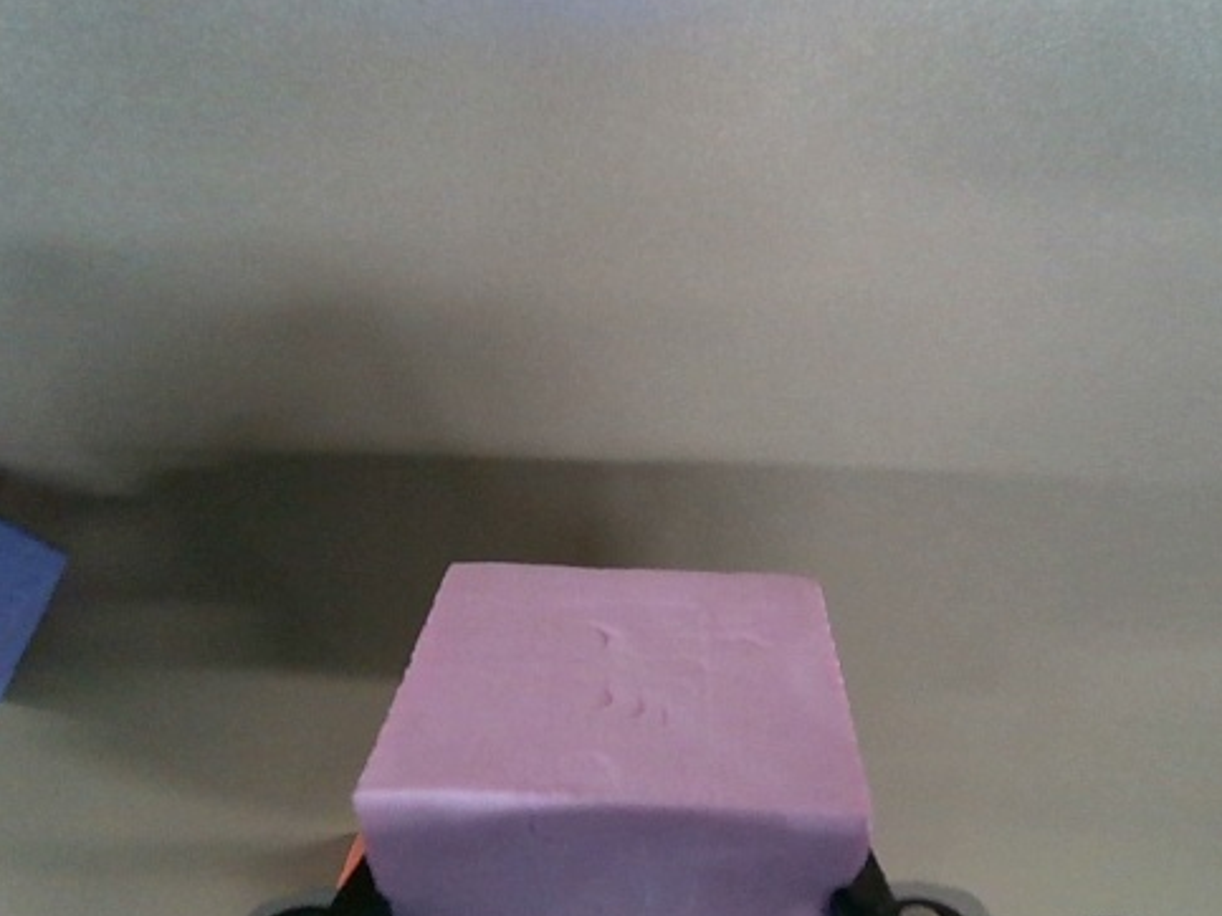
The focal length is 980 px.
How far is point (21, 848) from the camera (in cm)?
28.4
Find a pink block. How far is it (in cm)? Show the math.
Location: (616, 808)
Edge pixels: (358, 787), (868, 807)
Size in the image = sqrt((868 - 358)**2 + (807 - 787)**2) = 510 px
Real size ~ 6.1 cm
Distance = focal length * real size / size in the image = 980 * 6.1 / 510 = 11.7 cm
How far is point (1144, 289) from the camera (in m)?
0.20
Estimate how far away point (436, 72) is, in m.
0.18
